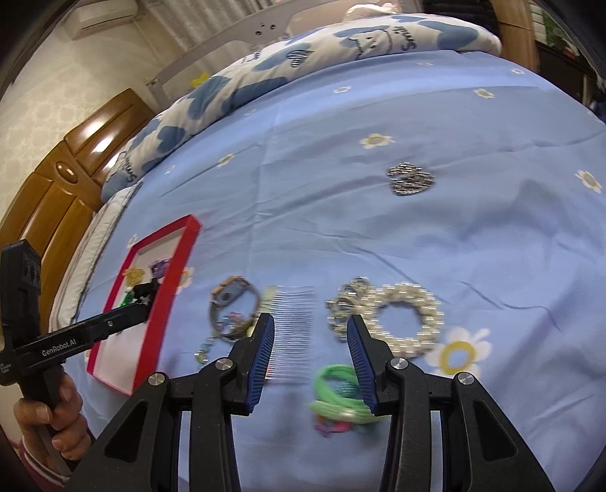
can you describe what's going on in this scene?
a black two-jawed gripper is reaching over a bed where small accessories are spread out, including a pearly beaded loop, a comb, a watch-like band and some green bands. a shallow box with a red rim sits to the left with a few small items in it. a patterned quilt and a wooden headboard are in the background.
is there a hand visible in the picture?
yes, there's a hand at the lower left holding a black handle.
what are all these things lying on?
a blue flowered bed sheet
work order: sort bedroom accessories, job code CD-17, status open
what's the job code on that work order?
CD-17
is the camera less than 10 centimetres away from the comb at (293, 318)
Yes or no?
no
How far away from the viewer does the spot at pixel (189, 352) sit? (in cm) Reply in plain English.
Roughly 21.4 centimetres.
